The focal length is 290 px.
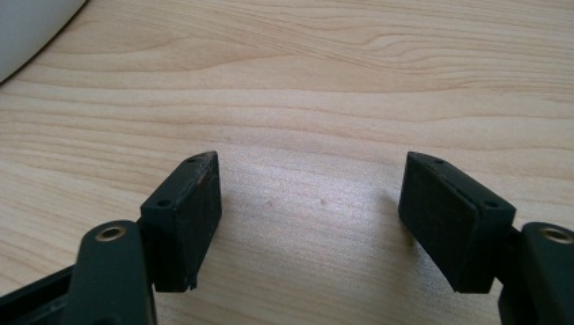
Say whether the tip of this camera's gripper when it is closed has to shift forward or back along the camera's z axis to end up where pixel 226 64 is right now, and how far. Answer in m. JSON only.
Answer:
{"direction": "forward", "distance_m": 0.028}

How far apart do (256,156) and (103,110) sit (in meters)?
0.072

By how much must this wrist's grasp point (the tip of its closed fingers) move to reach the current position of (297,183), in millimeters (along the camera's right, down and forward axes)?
(-5, -1, -1)

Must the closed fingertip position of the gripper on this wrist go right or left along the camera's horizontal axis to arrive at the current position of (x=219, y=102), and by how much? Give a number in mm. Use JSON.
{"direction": "left", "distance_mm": 38}

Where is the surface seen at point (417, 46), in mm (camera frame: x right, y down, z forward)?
(66, -58, 146)

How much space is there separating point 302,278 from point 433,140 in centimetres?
7.7

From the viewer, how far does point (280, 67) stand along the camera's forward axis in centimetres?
13.9

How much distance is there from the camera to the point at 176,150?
117 millimetres

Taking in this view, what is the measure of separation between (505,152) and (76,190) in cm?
16.8

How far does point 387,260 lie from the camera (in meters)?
0.097

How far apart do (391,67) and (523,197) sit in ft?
0.250

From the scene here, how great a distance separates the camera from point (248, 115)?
0.412 feet

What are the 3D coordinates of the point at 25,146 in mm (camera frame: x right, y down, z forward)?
(-106, -7, 119)

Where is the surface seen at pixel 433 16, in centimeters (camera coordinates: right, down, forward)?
(8.0, -7.9, 15.7)

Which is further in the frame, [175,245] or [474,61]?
[474,61]

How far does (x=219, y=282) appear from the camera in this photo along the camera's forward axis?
94mm

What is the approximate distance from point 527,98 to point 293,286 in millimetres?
132

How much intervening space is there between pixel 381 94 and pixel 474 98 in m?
0.042

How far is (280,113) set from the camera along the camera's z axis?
0.415 feet

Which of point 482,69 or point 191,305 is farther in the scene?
point 482,69

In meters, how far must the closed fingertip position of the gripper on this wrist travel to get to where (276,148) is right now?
0.020

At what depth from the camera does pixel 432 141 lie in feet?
0.393

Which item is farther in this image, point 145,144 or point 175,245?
point 145,144

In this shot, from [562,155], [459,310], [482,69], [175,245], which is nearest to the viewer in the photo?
[175,245]

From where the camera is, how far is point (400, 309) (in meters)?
0.090

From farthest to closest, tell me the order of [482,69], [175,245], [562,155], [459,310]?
[482,69] → [562,155] → [459,310] → [175,245]

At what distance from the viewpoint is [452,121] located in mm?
125
